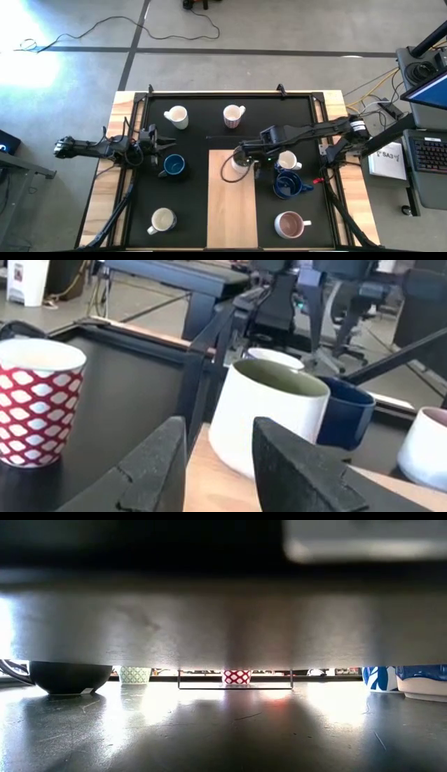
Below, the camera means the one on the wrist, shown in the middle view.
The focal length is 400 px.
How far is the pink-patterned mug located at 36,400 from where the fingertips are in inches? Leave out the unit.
11.1

